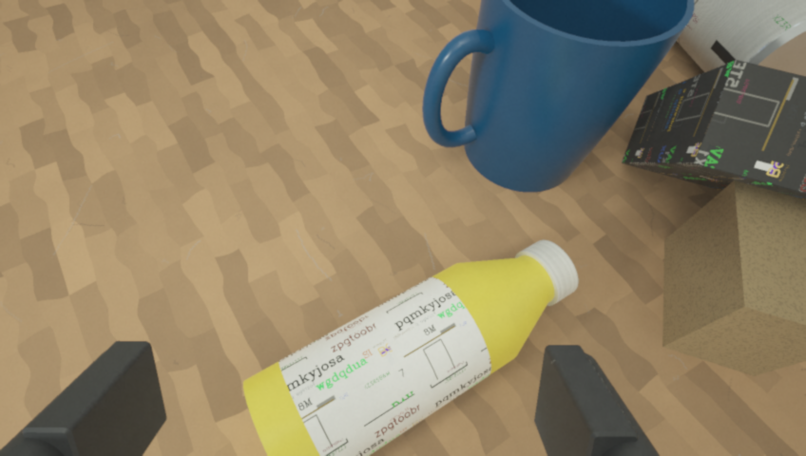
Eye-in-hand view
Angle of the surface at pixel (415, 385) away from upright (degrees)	53
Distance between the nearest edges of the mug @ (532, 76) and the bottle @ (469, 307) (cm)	4.8
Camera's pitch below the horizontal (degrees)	59
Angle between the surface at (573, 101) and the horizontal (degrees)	88
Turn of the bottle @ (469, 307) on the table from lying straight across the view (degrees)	31
